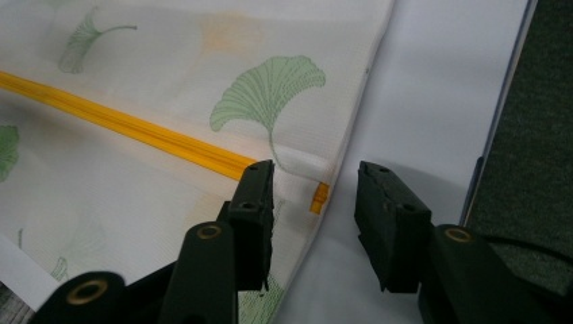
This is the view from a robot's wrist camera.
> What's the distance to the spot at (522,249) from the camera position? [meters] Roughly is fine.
It's 0.66 meters away.
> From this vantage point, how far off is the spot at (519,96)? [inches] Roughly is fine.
It's roughly 29 inches from the lens.
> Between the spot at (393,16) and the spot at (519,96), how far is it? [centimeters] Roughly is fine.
It's about 82 centimeters.
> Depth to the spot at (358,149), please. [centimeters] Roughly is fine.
The camera is 12 centimeters from the spot at (358,149).
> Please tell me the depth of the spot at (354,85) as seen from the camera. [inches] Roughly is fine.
The spot at (354,85) sits about 5 inches away.
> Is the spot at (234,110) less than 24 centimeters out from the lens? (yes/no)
Yes.
